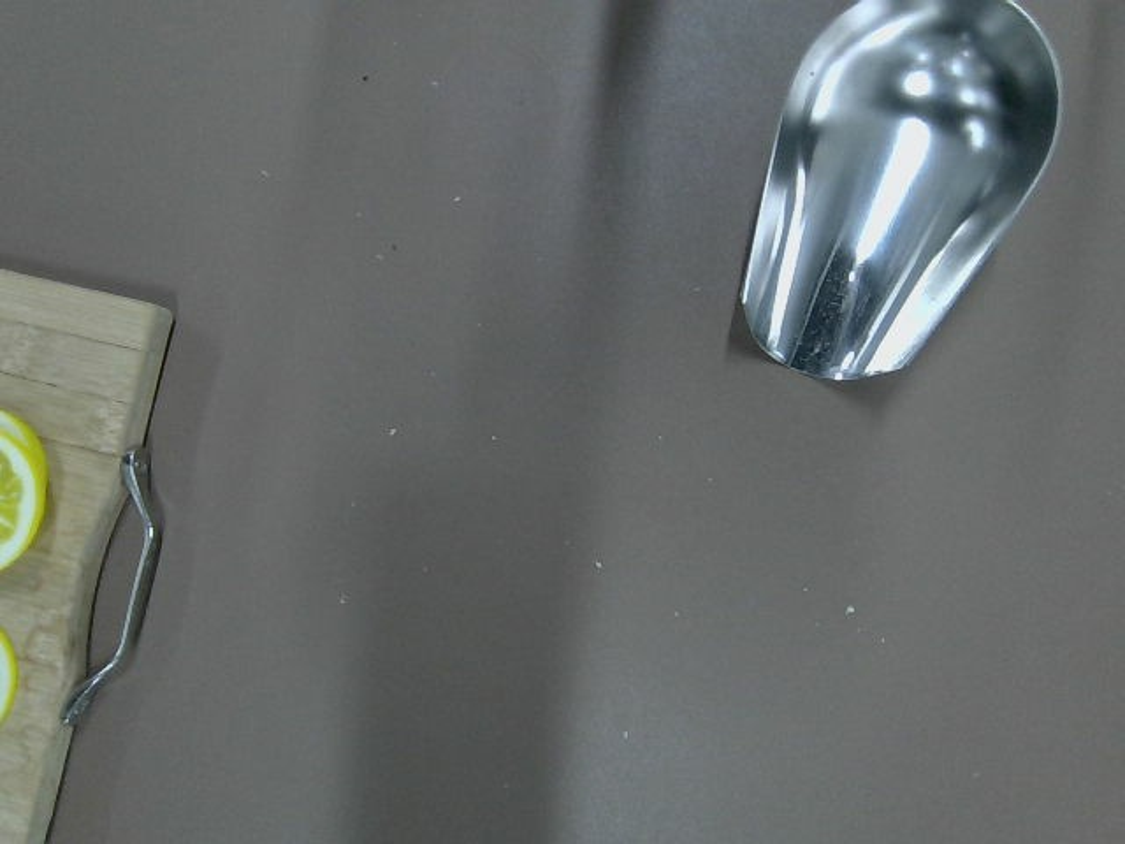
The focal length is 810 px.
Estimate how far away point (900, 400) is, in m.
0.335
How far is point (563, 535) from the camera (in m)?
0.341
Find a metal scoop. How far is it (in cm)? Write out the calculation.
Position in the image: (920, 122)
Edges: (774, 154), (1015, 214)
Span in the image = √((1015 - 774)² + (214 - 154)²) = 248 px
True span ≈ 9.2 cm
Distance from the camera = focal length · true span / span in the image = 810 · 9.2 / 248 = 30.0 cm
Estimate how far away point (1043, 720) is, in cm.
32.5
